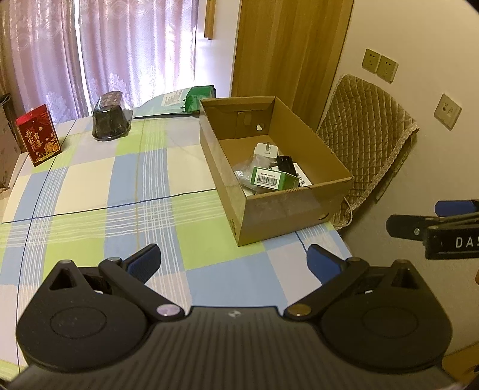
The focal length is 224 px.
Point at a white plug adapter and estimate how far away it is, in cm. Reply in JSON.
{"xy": [267, 150], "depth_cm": 54.4}
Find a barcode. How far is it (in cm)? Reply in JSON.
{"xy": [274, 179], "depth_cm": 34.5}
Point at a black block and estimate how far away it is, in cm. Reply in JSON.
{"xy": [288, 164], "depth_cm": 51.0}
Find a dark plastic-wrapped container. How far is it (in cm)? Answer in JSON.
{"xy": [111, 118], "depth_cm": 55.0}
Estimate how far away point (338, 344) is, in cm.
4.3
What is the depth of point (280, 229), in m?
0.396
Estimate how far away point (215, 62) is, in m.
0.957
